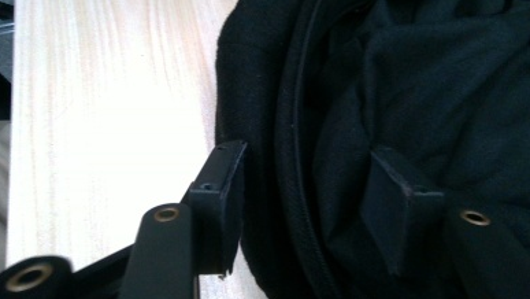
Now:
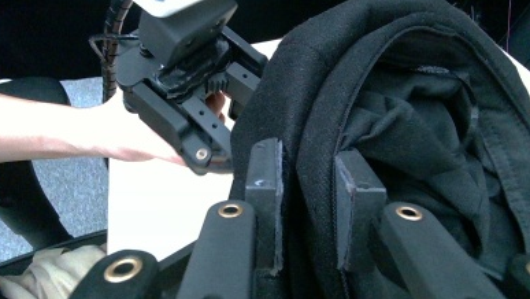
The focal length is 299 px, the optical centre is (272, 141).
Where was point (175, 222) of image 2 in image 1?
[133, 51]
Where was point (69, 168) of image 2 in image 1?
hidden
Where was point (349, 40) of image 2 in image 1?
moved
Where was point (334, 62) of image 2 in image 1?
moved
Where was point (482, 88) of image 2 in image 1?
out of view
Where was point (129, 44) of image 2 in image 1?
out of view
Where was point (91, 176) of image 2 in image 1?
hidden
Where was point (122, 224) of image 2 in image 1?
[39, 52]
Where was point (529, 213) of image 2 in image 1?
out of view
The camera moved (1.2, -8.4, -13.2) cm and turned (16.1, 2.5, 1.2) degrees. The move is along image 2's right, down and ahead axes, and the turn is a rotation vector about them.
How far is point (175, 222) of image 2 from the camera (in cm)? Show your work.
In image 1: (133, 51)
Lens distortion: small
Without the rotation = (133, 51) rotated by (-16.1, -2.5, -1.2) degrees = (122, 140)
Parallax in y = 140 - 222 = -82 px
Pixels from centre = 140 - 141 = -1 px
Depth = (focal length * move down - pixels from centre * move ahead) / parallax = (299 * (-8.4) - (-1) * (-13.2)) / (-82) = (-2511.6 - 13.2) / (-82) = -2524.8 / (-82) = 30.8 cm
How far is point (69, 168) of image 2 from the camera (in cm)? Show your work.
In image 1: hidden, so can't triangulate
Estimated depth: about 109.2 cm
